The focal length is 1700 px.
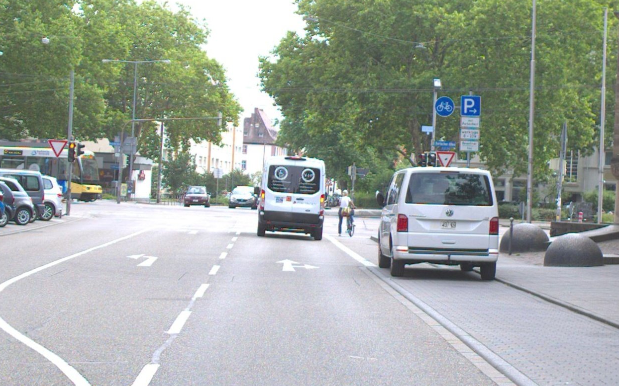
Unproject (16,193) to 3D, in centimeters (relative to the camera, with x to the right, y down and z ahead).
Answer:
(-847, -1, 4928)

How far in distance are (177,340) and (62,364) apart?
2.48m

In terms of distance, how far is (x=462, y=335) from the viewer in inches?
696

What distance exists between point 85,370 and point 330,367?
2.07 meters

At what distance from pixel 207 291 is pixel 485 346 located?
7764 millimetres

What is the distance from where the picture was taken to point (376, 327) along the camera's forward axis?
60.6ft

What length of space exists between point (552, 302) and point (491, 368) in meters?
9.41

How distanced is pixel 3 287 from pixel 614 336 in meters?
8.86

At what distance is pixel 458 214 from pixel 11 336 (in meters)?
14.4

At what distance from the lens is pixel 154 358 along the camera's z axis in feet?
47.7

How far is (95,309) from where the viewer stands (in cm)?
1978

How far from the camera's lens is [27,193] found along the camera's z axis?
52676 mm

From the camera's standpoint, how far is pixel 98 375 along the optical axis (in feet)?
42.8

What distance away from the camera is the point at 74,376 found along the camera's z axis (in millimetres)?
13011

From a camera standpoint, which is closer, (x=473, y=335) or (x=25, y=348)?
(x=25, y=348)

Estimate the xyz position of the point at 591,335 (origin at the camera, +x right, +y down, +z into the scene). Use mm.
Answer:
(3025, 1522, 18262)

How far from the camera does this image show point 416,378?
540 inches

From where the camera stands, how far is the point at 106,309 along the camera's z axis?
1991 cm

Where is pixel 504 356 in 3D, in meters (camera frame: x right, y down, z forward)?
(1.77, 1.47, 15.41)
